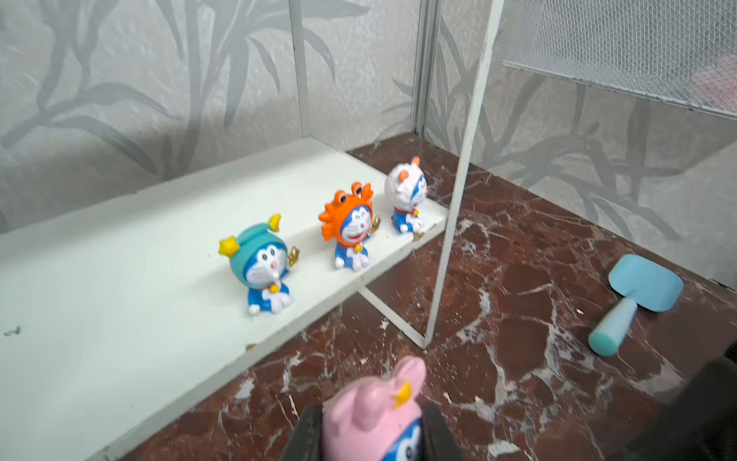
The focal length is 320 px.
Using depth, how far is pixel (683, 438) from pixel (267, 373), in millimetres? No need to be exact.
=> approx. 313 millimeters
Using depth, how far is pixel (290, 196) from pixel (463, 52), in millimetres? No need to be exact.
=> approx. 616 millimeters
Using depth, how far is pixel (375, 357) from pixel (598, 425), in millimetres? No need to be exact.
=> approx. 216 millimeters
Is pixel (463, 52) in excess of 900 millimeters from the lens? (Y/N)
=> N
quick q: pixel (452, 249) farther from cam than pixel (598, 425)? (Y/N)
=> Y
Need to know if pixel (267, 373) is further from the camera than pixel (683, 438). (Y/N)
=> Y
pixel (375, 357) or pixel (290, 196) nearer to camera
=> pixel (290, 196)
